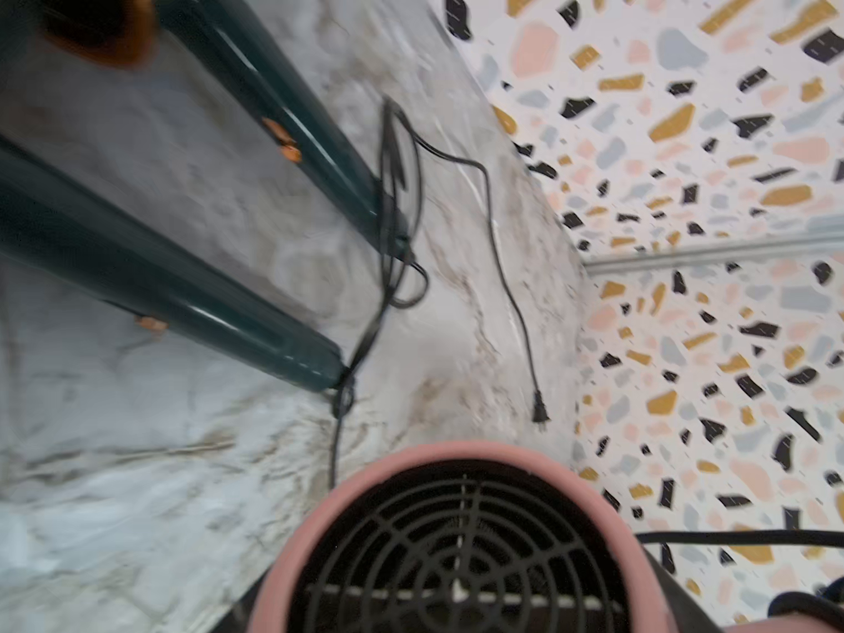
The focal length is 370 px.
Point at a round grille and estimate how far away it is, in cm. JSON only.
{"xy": [461, 567], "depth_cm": 6.9}
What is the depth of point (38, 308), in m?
0.15
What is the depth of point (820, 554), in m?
0.60
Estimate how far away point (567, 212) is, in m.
0.70
